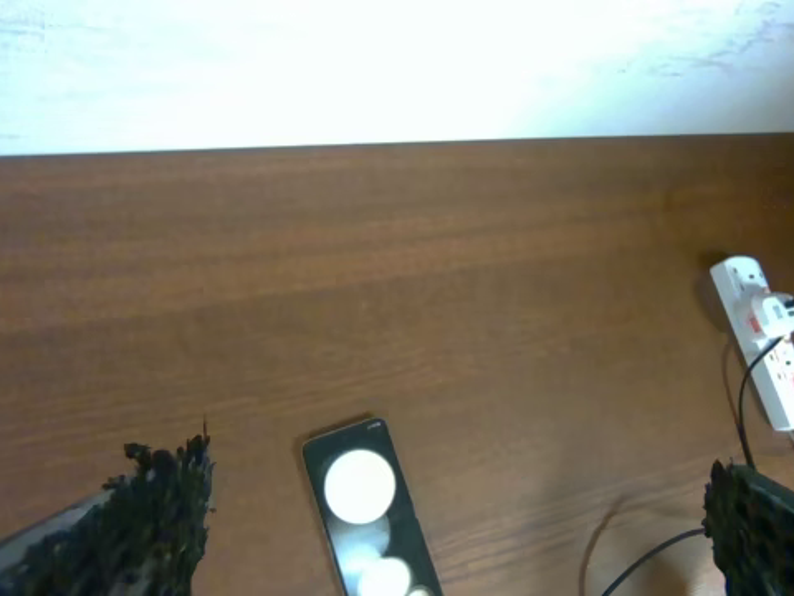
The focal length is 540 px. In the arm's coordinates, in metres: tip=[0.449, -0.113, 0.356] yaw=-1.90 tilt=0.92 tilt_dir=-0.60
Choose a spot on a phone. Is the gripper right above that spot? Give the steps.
Phone: pixel (366, 512)
Going straight down, the gripper lands at: (307, 524)
Gap right in the image ≈ 0.043 m
Gap up in the image ≈ 0.009 m
Image right, in the arm's axes = (cos(yaw), sin(yaw)) = (cos(-1.90), sin(-1.90)) = (-0.323, -0.946)
Image up, in the arm's axes = (-sin(yaw), cos(yaw)) = (0.946, -0.323)
Move = gap right × image right + gap up × image up = 0.043 × (-0.323, -0.946) + 0.009 × (0.946, -0.323) = (-0.005, -0.044) m
New position = tip + move = (0.449, -0.113) + (-0.005, -0.044) = (0.444, -0.157) m
Distance to move = √((-0.005)² + (-0.044)²) = 0.044 m
Lined up (within 0.02 m)? 0.044 ≥ 0.02, so no
